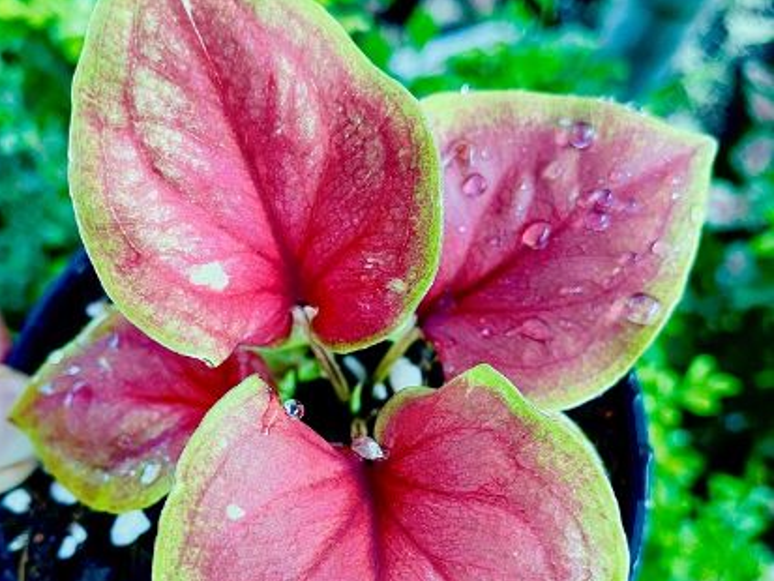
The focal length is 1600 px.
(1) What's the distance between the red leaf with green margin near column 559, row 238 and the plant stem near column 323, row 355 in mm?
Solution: About 38mm.
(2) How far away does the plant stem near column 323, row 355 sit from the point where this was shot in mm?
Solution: About 235mm.
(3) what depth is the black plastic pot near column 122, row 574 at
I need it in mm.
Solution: About 264mm.
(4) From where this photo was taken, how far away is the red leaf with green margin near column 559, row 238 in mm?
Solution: About 228mm.
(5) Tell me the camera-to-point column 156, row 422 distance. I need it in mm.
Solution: About 240mm.
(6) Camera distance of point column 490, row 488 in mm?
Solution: About 204mm.
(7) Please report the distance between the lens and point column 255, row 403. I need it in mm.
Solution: About 206mm.
